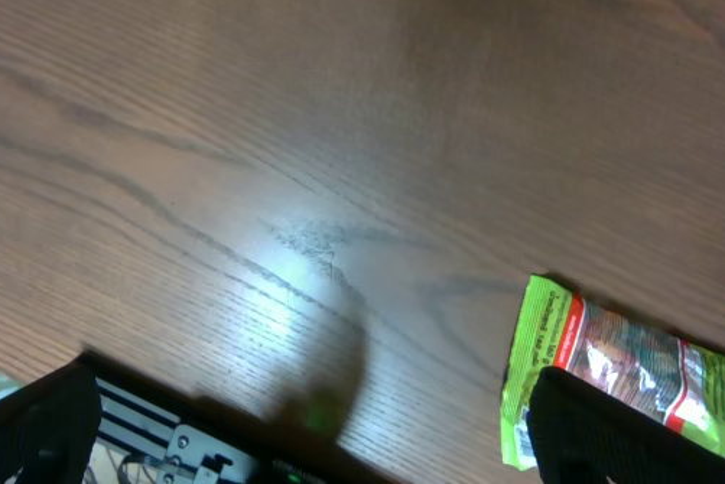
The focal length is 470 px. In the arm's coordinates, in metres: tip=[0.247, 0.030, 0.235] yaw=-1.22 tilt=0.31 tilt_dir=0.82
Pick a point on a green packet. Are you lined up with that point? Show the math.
Green packet: at (699, 390)
Going straight down, the gripper lands at: (356, 210)
Offset right in the image: about 0.219 m
Offset up in the image: about -0.100 m
Image right, in the arm's axes = (cos(yaw), sin(yaw)) = (cos(-1.22), sin(-1.22)) = (0.344, -0.939)
Image up, in the arm's axes = (-sin(yaw), cos(yaw)) = (0.939, 0.344)
Move = offset right * image right + offset up * image up = 0.219 * (0.344, -0.939) + (-0.100) * (0.939, 0.344) = (-0.019, -0.240) m
Target = tip + move = (0.247, 0.030) + (-0.019, -0.240) = (0.228, -0.210) m
Distance to move = sqrt((-0.019)^2 + (-0.240)^2) = 0.241 m
Lined up (within 0.02 m)? 0.241 >= 0.02, so no
